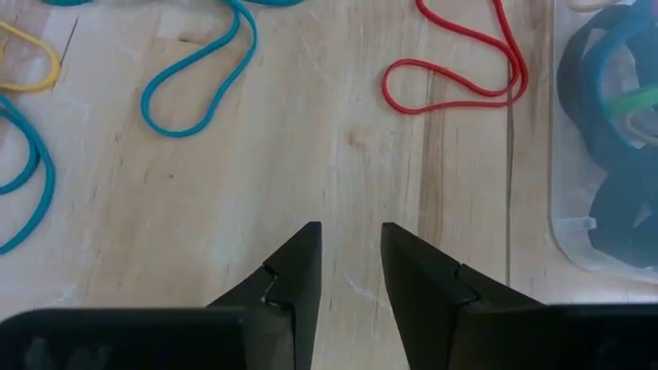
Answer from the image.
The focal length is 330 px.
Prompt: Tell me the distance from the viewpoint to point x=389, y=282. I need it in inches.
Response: 3.9

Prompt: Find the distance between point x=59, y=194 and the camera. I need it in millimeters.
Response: 134

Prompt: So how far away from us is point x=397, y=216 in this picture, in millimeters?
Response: 151

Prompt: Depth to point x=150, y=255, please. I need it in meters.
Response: 0.134

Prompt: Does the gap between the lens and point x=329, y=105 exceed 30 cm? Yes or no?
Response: no

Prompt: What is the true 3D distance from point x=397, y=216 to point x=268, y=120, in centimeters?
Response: 7.2

